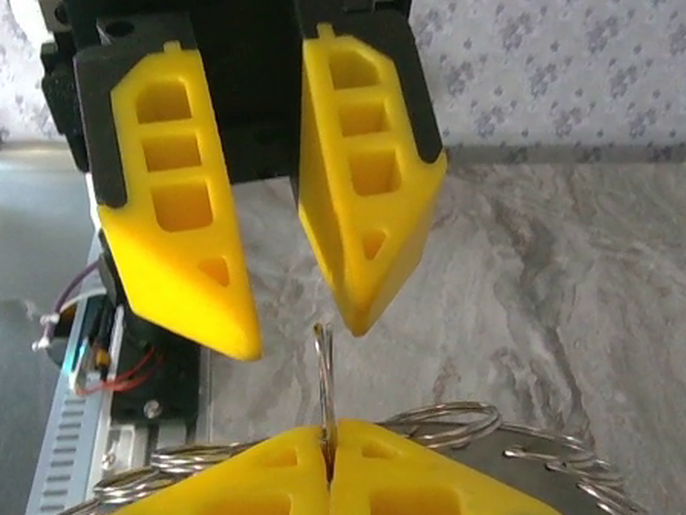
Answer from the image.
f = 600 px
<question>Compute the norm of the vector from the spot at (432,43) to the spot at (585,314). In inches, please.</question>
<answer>~14.4 in</answer>
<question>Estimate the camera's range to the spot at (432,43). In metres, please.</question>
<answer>~0.728 m</answer>
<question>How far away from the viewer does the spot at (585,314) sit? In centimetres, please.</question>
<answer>~62.0 cm</answer>
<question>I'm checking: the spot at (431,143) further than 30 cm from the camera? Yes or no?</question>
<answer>no</answer>
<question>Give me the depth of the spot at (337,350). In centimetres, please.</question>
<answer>~56.0 cm</answer>
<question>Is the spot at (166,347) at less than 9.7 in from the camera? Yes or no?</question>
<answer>no</answer>
